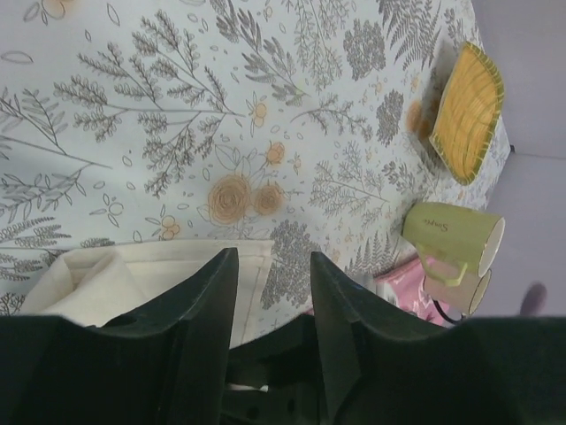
How far off is the cream-white napkin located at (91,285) from the hand's fingertips?
Answer:
It measures 4.4 inches.
Sideways distance, fingertips to the cloth located at (199,119)?
Answer:
2.0 inches to the left or so.
Check whether the green mug lies right of the TCP. Return a boolean.
Answer:
True
Would the gripper still be short of the cloth located at (199,119) after advancing 2.3 inches in the direction it points? Return a boolean.
Answer:
True
Please estimate how far the green mug lies ahead of the gripper tips along its pointing axis.
Answer:
I'd say 6.9 inches.
